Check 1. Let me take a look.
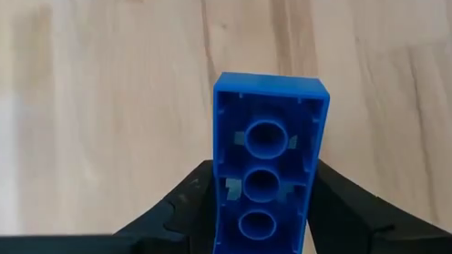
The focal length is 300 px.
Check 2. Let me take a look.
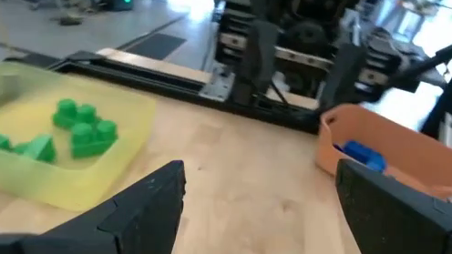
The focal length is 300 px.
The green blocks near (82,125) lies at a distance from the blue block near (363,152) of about 43.9cm.
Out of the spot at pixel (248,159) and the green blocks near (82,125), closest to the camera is the green blocks near (82,125).
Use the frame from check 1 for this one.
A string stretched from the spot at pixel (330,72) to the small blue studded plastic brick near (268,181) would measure 10.2cm.
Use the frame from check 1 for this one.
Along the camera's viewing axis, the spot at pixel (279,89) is 8.0cm out.
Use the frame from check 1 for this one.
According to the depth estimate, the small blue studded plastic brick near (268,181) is 9.4cm from the camera.
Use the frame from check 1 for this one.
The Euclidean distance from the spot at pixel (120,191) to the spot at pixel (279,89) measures 17.6cm.
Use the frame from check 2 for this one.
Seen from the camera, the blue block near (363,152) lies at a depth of 49.6cm.
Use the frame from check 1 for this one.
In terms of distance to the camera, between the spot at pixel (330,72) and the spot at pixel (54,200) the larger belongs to the spot at pixel (54,200).
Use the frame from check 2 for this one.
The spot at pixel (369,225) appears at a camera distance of 8.2cm.
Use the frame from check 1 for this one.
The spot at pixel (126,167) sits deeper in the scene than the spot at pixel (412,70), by 6.2cm.
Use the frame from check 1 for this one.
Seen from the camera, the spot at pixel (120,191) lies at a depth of 21.8cm.
